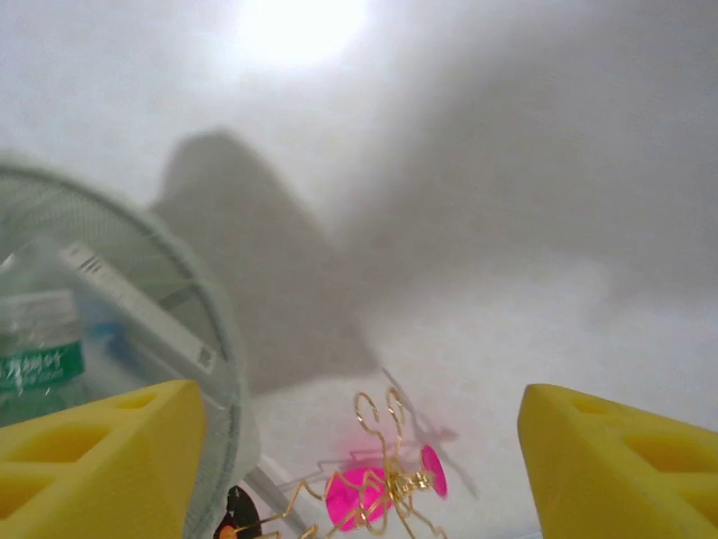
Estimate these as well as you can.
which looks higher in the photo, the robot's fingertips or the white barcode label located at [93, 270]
the white barcode label located at [93, 270]
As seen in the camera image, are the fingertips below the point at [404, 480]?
no
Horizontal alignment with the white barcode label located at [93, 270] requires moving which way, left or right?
left
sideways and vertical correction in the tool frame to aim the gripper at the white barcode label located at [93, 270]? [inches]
left by 7.0 and down by 2.7
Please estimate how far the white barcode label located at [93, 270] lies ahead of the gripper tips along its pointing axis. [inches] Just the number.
6.9
